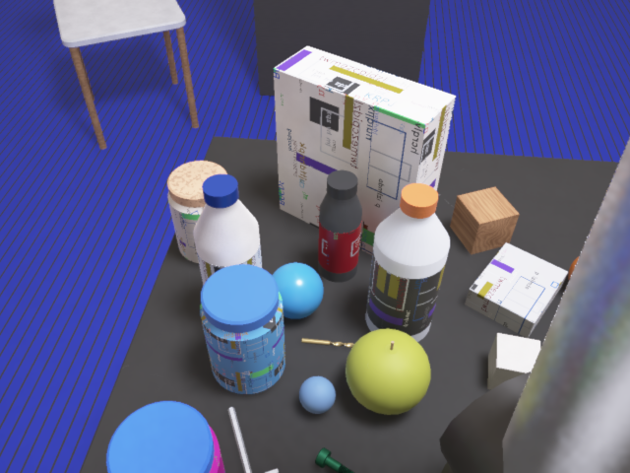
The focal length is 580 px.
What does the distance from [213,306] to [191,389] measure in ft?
0.379

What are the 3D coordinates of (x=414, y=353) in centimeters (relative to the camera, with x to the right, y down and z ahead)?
(8.4, 9.9, 50.0)

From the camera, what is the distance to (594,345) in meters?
0.243

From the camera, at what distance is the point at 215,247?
1.649 ft

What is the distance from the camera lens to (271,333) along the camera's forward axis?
488mm

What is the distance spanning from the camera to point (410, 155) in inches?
21.54

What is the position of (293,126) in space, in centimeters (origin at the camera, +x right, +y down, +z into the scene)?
(-2.3, -11.7, 62.0)

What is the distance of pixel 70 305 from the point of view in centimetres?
173.4

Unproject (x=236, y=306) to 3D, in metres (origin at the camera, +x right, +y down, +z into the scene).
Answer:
(-0.064, 0.057, 0.475)

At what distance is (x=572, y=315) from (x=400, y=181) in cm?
33.3

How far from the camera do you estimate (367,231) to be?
0.647 metres

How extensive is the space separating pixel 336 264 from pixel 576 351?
14.76 inches

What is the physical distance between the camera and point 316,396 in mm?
508

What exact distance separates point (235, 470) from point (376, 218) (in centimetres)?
28.8

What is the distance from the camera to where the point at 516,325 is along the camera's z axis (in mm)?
588

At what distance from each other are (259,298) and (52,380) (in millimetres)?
1306

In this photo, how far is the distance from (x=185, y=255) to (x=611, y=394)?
48.7cm

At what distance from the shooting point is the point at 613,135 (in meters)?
2.366
